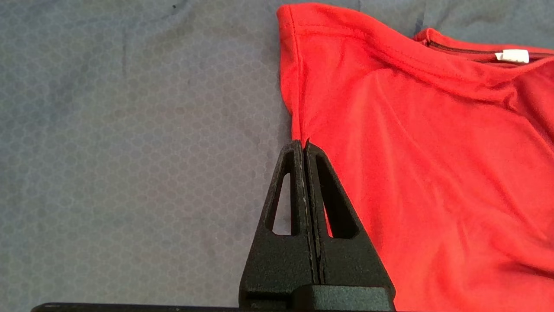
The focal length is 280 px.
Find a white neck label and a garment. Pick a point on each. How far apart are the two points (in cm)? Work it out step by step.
White neck label: at (512, 55), depth ≈ 26.0 cm
Garment: at (411, 151), depth ≈ 23.8 cm
Gap across the image ≈ 13.9 cm
Depth gap = 26.0 - 23.8 = 2.2 cm
Straight-line distance = √(gap across the image² + depth gap²) = √(13.9² + 2.2²) = 14.1 cm
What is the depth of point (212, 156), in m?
0.211
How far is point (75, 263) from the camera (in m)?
0.188
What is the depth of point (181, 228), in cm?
20.5
